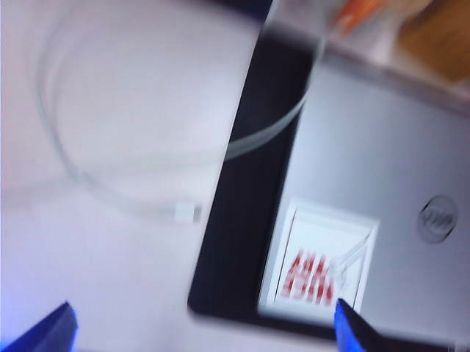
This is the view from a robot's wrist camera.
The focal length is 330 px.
Q: whats the distance gripper tips -> the silver laptop seen at (389, 168)
(in cm) Leave out the unit.
A: 28.4
